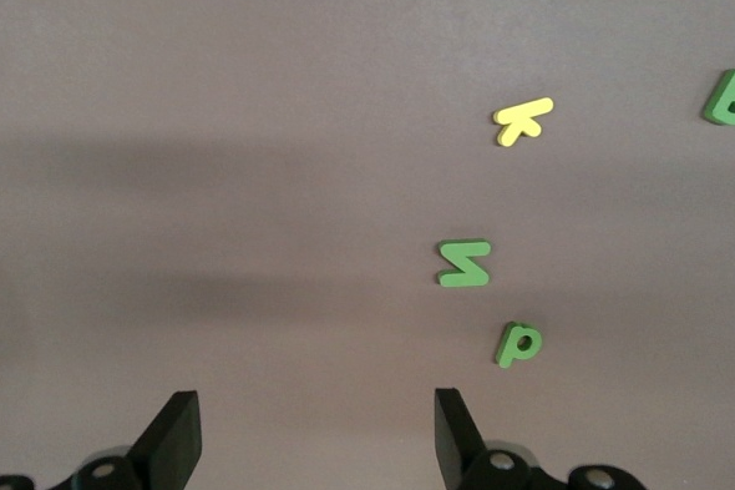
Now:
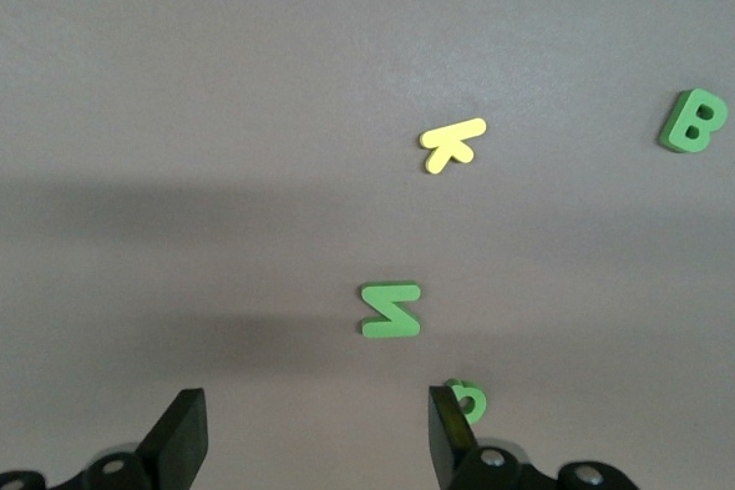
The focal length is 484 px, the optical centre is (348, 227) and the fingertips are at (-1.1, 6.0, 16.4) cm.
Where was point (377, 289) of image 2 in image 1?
[453, 246]
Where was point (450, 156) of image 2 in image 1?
[520, 131]
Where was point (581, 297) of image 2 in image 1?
[630, 252]
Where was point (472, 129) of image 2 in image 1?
[541, 107]
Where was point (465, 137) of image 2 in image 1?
[534, 115]
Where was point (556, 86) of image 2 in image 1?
[614, 67]
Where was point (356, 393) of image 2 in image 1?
[431, 333]
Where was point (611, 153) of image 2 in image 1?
[660, 127]
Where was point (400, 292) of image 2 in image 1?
[473, 248]
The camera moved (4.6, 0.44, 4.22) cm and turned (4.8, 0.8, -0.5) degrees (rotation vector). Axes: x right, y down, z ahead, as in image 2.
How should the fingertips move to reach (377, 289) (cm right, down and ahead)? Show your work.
In image 1: (453, 246)
Lens distortion: small
Without the rotation = (453, 246) rotated by (-4.8, -0.8, 0.5) degrees = (446, 288)
Shift in x = 446 − 377 = 69 px
Pixels from centre = 446 − 348 = 98 px
Depth = (focal length × move right − pixels from centre × move ahead) ÷ shift = (484 × 4.6 − 98 × 4.22) ÷ 69 = (2226.4 − 413.56) ÷ 69 = 1812.84 ÷ 69 = 26.3 cm
Right of the camera = (x − centre x) × depth ÷ focal length = (377 − 348) × 26.3 ÷ 484 = 1.6 cm
Down from the camera = (y − centre y) × depth ÷ focal length = (289 − 227) × 26.3 ÷ 484 = 3.4 cm
From the fingertips = (right, down, depth) − fingertips = (1.6, 3.4, 26.3) − (-1.1, 6.0, 16.4) = (2.7, -2.6, 9.9) cm
Between the fingers? no
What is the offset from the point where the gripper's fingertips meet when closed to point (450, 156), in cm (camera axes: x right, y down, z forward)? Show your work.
In image 1: (520, 131)
Lens distortion: small
Without the rotation = (520, 131) rotated by (-4.8, -0.8, 0.5) degrees = (511, 174)
Shift in x = 511 − 450 = 61 px
Pixels from centre = 511 − 348 = 163 px
Depth = (focal length × move right − pixels from centre × move ahead) ÷ shift = (484 × 4.6 − 163 × 4.22) ÷ 61 = (2226.4 − 687.86) ÷ 61 = 1538.54 ÷ 61 = 25.2 cm
Right of the camera = (x − centre x) × depth ÷ focal length = (450 − 348) × 25.2 ÷ 484 = 5.3 cm
Down from the camera = (y − centre y) × depth ÷ focal length = (156 − 227) × 25.2 ÷ 484 = -3.7 cm
From the fingertips = (right, down, depth) − fingertips = (5.3, -3.7, 25.2) − (-1.1, 6.0, 16.4) = (6.4, -9.7, 8.8) cm
Between the fingers? no
